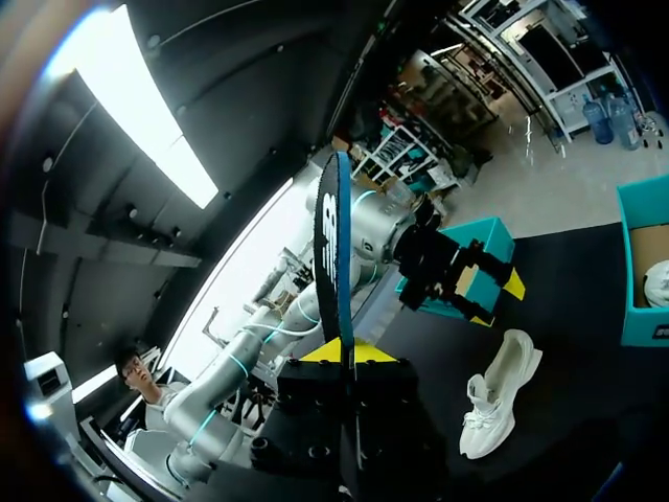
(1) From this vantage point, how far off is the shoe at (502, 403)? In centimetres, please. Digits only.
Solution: 25.6
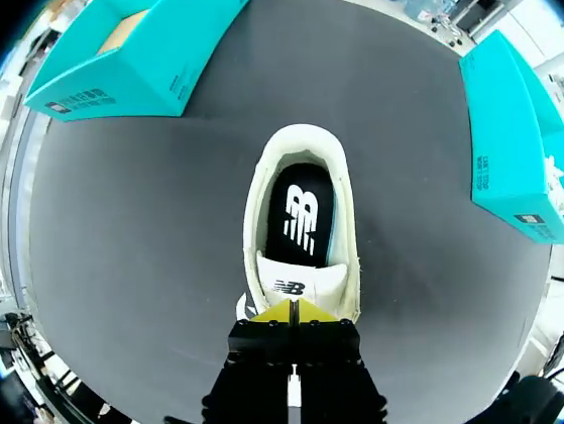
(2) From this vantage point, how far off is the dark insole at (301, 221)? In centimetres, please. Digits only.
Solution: 18.5
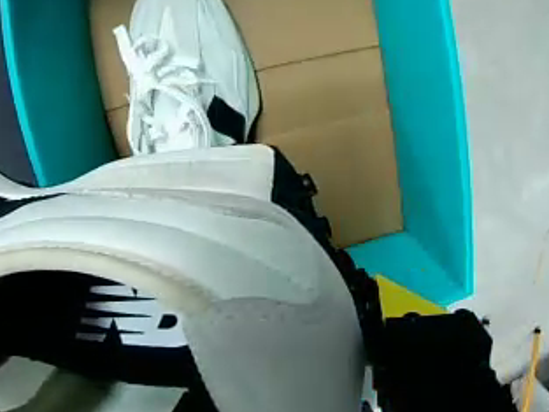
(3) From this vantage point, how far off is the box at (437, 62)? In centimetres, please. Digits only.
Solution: 22.1
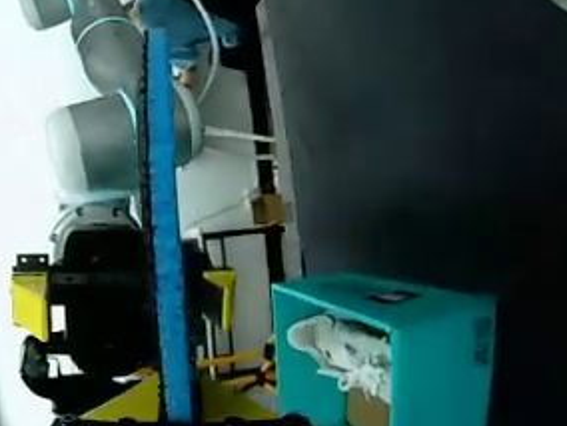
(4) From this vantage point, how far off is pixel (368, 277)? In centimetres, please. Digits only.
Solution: 65.3
